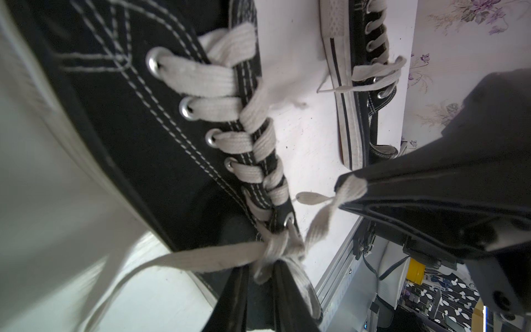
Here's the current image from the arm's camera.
The planar move that aligns the end effector with the shoe at [364, 75] is 9.7 centimeters to the right and 7.8 centimeters up.
The up/down move of the end effector in its own frame that lines it up with the sneaker at [159, 92] is 7.9 centimeters up.
The axial distance from the jaws to the sneaker at [159, 92] is 0.8 centimeters.
The z-distance from the camera to the shoe at [364, 75] is 17.7 centimeters.
Measured sideways from the fingers, the position of the sneaker at [159, 92] is 3.7 centimeters to the left.
